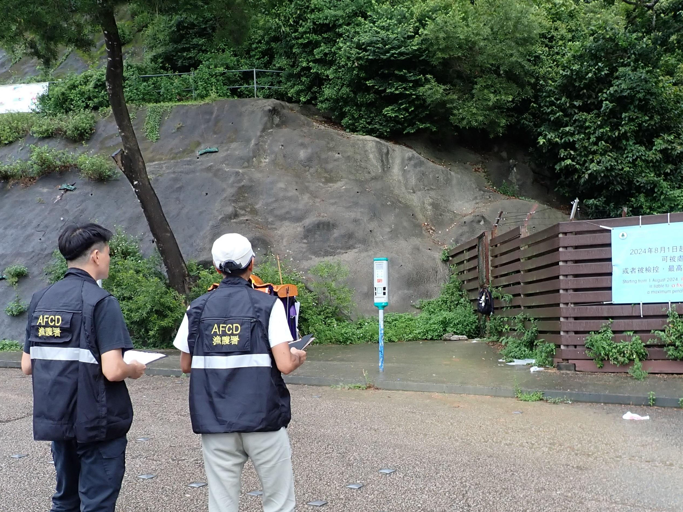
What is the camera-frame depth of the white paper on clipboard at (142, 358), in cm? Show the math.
Edges: (123, 353), (166, 356)
Real span parallel to the image plane ≈ 20.8 cm
Apparent span = sqrt((166 - 123)^2 + (356 - 353)^2) = 43 px
Focal length ≈ 680 px
Depth = focal length * real span / apparent span = 680 * 20.8 / 43 = 328.9 cm
